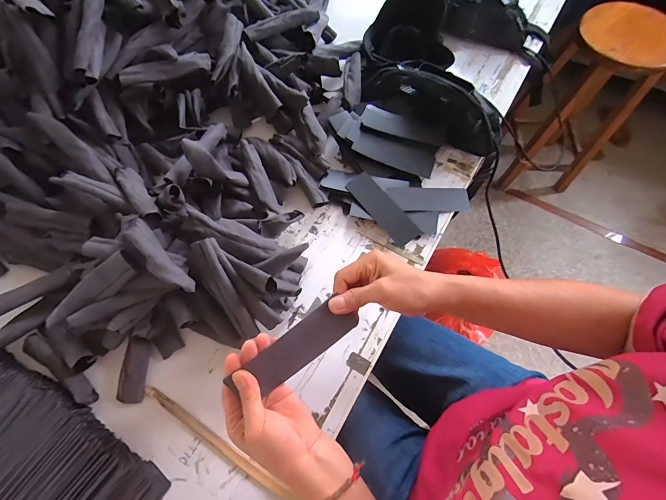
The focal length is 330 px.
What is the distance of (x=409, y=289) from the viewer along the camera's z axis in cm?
34.3

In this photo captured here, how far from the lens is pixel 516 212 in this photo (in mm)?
1434

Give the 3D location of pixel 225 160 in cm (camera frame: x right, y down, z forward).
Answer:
(-19.7, -16.4, 60.3)

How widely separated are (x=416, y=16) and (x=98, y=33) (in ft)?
1.978

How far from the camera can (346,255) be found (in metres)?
0.548

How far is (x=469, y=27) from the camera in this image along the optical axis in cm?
75.0

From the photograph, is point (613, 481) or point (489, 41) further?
point (489, 41)

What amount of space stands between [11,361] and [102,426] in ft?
0.539

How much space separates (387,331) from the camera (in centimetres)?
49.3

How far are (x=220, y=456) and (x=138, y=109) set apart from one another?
59.5 cm

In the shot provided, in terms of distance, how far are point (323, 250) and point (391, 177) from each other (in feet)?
0.611

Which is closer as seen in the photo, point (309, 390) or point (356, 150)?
point (309, 390)

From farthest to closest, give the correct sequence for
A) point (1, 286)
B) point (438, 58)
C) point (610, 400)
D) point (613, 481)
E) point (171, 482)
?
point (438, 58) → point (1, 286) → point (171, 482) → point (610, 400) → point (613, 481)

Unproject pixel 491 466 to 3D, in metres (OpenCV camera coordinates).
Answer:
(0.133, 0.181, 0.275)

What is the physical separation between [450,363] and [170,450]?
0.429 m

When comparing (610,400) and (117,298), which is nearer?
(610,400)

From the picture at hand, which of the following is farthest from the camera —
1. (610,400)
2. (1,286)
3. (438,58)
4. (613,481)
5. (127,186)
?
(438,58)

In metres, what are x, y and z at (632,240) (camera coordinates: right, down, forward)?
(1.247, -0.038, 1.363)

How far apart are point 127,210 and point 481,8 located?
0.811 m

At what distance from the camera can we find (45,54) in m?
0.502

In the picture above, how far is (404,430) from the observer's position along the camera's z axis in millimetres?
527

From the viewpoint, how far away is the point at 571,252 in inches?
53.52

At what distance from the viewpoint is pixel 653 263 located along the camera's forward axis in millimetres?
1308
